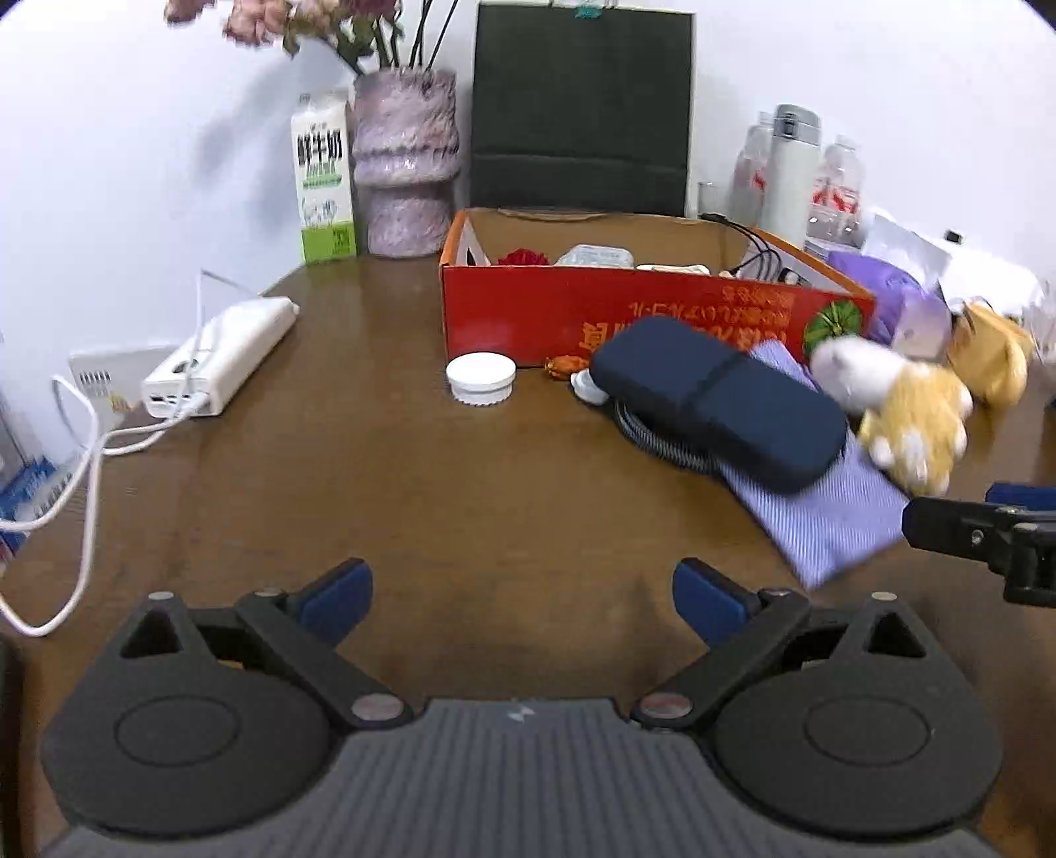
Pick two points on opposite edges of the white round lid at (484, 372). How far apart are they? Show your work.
Real size ≈ 4.0 cm
Endpoints: (446, 372), (515, 372)
Size in pixels = 515 - 446 = 69 px
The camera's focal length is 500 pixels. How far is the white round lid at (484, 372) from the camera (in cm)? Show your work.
Distance = focal length * real size / size in pixels = 500 * 4.0 / 69 = 29.0 cm
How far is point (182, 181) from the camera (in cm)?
58.5
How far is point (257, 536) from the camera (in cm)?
19.9
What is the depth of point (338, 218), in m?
0.55
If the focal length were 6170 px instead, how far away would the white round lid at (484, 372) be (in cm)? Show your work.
Distance = focal length * real size / size in pixels = 6170 * 4.0 / 69 = 357.7 cm
